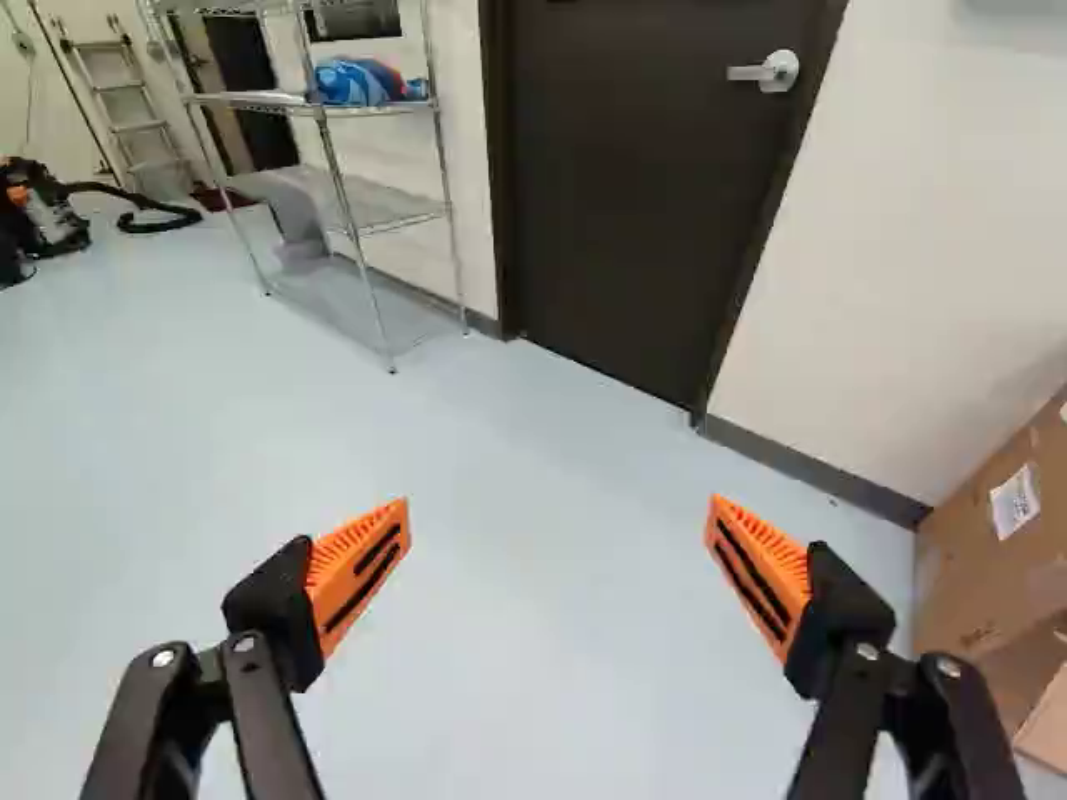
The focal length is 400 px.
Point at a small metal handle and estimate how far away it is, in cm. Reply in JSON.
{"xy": [776, 75], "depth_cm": 86.1}
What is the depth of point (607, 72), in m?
1.083
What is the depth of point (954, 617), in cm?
77.1
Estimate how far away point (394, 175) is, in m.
1.720
